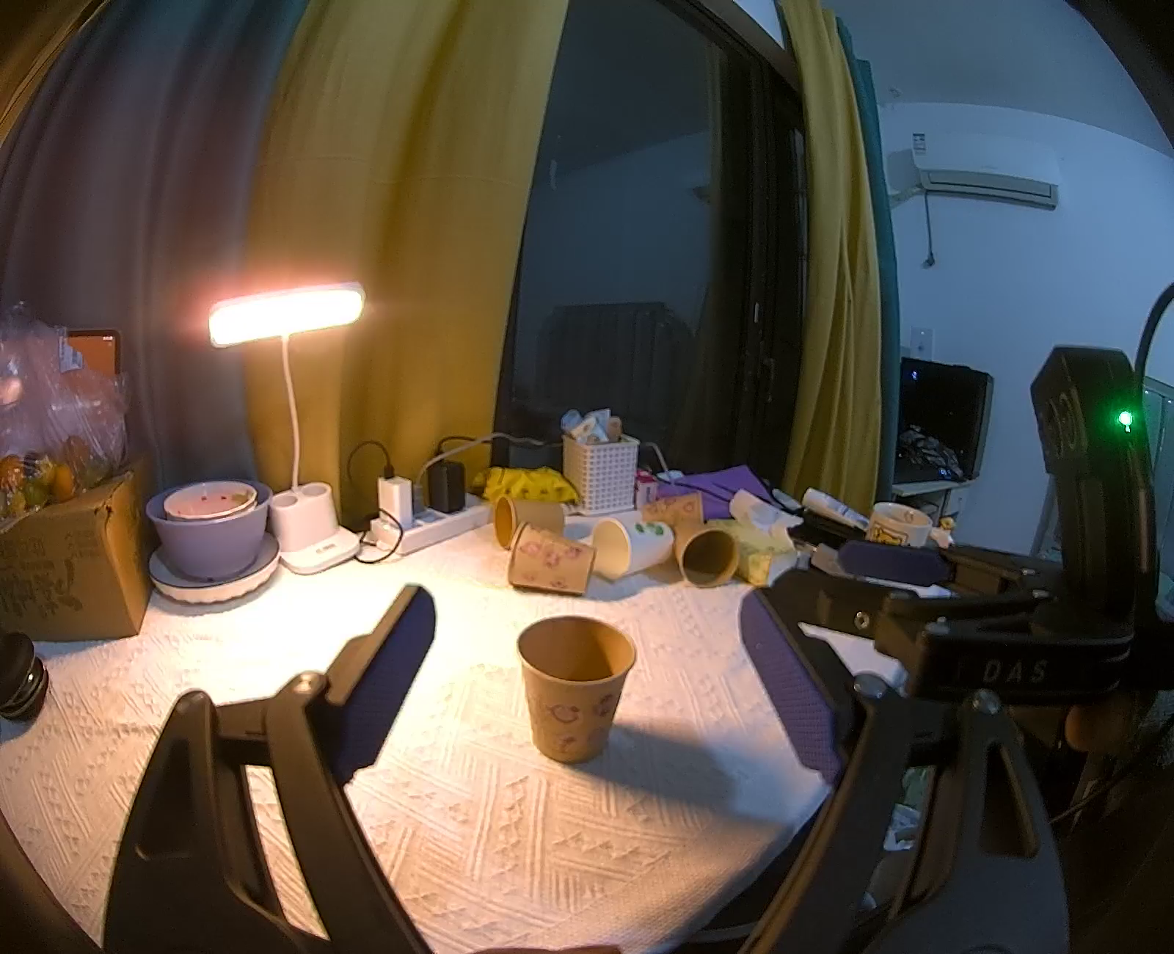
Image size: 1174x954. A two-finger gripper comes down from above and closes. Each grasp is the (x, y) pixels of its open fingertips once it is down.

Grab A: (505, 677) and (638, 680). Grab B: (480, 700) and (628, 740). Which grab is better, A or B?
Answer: A

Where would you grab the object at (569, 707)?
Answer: [[503, 673], [642, 686]]

